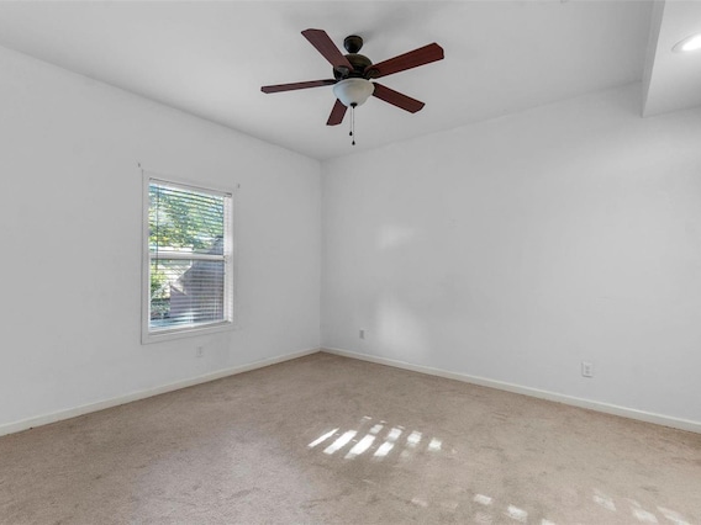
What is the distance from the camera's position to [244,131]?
412cm

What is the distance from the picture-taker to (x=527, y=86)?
3.04 meters

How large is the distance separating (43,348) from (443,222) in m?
3.84

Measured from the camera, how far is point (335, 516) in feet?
5.70

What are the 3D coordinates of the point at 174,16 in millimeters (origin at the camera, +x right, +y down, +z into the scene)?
(-1101, -1541, 2223)

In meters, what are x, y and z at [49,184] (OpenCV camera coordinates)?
(-2.36, -0.62, 2.78)

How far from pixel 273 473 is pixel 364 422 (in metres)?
0.93

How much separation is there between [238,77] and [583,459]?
3.73 meters

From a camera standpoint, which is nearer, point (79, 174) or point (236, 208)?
point (79, 174)

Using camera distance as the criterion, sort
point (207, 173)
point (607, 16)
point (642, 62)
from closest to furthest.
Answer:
point (607, 16) → point (642, 62) → point (207, 173)

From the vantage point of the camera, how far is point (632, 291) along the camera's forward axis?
2.96m

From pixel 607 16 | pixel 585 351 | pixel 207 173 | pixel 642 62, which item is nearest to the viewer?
pixel 607 16

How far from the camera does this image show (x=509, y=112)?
3561 mm

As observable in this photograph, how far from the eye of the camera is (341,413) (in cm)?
300

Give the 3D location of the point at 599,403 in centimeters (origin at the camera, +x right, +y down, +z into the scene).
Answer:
(214, 122, 307)

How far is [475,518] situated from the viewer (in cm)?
173

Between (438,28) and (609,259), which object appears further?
(609,259)

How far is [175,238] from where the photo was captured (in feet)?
11.9

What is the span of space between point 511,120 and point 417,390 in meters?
2.88

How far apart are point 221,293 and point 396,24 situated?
124 inches

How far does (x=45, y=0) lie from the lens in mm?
2114

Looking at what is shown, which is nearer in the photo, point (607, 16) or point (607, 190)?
point (607, 16)

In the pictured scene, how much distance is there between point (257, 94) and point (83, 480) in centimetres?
308
